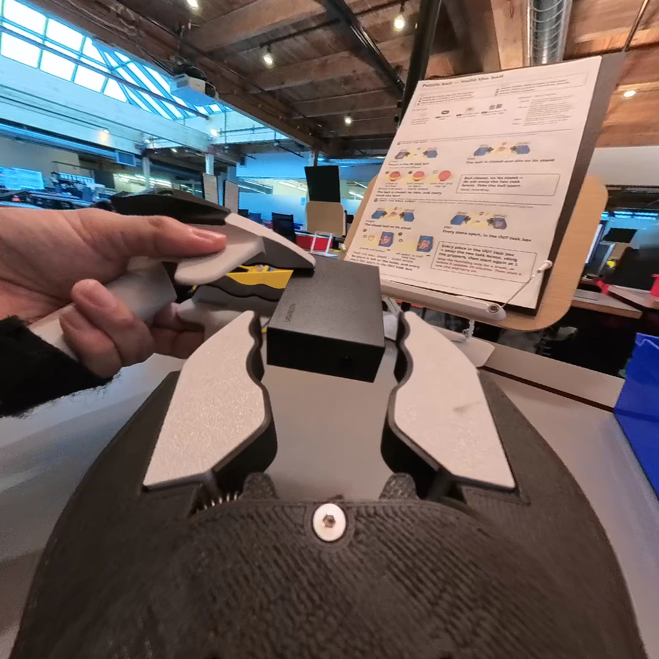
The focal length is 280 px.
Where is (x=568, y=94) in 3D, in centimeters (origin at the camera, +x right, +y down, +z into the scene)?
(36.2, -35.7, 42.0)

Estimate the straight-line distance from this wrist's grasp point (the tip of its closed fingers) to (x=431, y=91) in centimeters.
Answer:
62.4

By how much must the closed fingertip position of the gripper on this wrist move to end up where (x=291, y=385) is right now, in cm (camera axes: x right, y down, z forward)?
(-4.3, 7.1, 17.0)

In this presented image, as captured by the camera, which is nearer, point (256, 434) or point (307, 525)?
point (307, 525)

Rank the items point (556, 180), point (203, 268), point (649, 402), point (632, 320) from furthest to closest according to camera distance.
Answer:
point (632, 320) → point (556, 180) → point (649, 402) → point (203, 268)

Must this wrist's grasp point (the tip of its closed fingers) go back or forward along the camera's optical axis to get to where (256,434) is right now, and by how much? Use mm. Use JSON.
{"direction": "back", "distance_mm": 75}

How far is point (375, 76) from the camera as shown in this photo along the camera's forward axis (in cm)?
464.5

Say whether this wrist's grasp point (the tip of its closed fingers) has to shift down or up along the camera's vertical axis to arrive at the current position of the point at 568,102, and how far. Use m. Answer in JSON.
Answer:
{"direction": "up", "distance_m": 0.333}

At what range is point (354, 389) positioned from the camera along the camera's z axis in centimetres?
32.6

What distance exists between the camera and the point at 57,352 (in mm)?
120

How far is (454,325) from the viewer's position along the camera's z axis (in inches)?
71.49

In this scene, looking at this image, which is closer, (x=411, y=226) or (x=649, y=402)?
(x=649, y=402)

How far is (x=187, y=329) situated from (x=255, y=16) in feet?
17.295

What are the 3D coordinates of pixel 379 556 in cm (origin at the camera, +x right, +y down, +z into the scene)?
(0.8, 3.8, 4.6)

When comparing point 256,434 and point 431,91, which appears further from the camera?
point 431,91

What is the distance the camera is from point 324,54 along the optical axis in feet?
14.142

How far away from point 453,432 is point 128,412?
0.884 feet

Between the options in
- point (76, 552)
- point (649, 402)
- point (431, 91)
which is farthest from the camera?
point (431, 91)

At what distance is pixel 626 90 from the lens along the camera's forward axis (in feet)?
12.697

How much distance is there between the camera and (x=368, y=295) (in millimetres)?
150

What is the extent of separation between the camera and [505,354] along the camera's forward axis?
514mm

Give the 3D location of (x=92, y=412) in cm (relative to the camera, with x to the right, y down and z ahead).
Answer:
(-20.0, 7.0, 23.3)

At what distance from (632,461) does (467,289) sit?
0.787 ft

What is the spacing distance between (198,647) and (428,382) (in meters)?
0.073

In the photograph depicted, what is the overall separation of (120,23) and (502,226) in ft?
19.892

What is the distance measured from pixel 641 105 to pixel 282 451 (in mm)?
7041

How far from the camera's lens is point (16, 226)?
12.1cm
